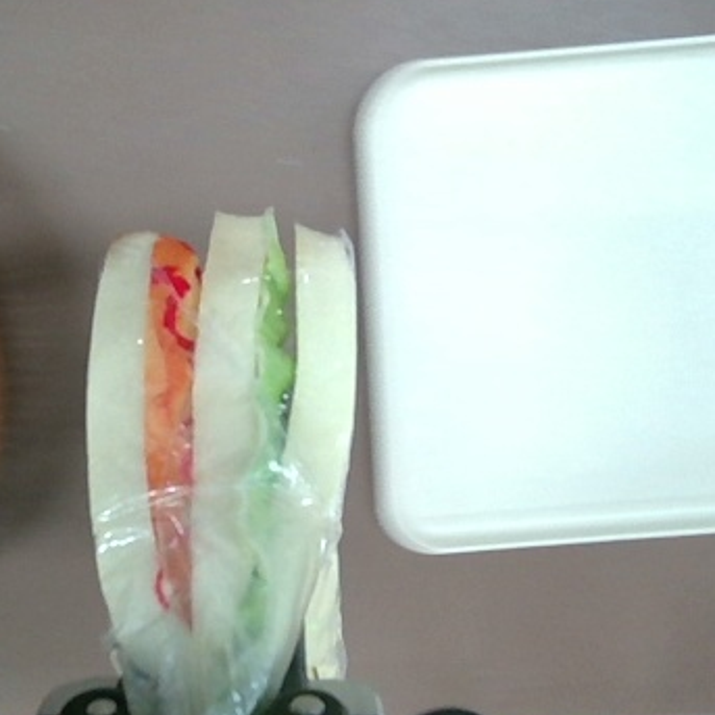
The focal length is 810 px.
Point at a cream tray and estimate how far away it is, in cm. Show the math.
Pixel: (659, 286)
Edges: (647, 43), (683, 534)
Size in the image = √((683 − 647)² + (534 − 43)²) = 492 px
Real size ≈ 27.1 cm
Distance = focal length × real size / size in the image = 810 × 27.1 / 492 = 44.6 cm
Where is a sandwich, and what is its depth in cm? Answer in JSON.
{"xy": [224, 436], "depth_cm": 13.0}
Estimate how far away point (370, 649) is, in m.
0.502
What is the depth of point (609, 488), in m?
0.462
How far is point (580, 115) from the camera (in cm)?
39.8
